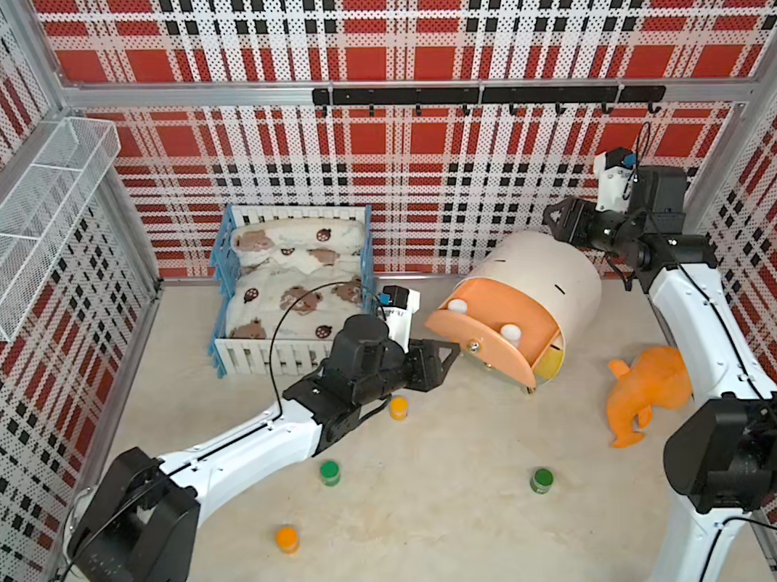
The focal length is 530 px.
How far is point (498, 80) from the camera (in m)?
0.919
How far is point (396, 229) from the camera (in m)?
1.212
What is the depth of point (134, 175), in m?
1.088
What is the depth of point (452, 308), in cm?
90.9
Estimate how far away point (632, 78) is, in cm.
92.2
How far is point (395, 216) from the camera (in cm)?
117.4
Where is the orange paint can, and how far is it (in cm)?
(286, 539), 83.4 cm
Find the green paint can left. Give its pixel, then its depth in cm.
(330, 472), 90.1 cm
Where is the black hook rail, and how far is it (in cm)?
(463, 96), 89.8 cm
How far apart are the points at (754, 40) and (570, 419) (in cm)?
70.6
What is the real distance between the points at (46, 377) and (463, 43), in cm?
89.0
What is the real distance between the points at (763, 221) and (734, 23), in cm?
32.9
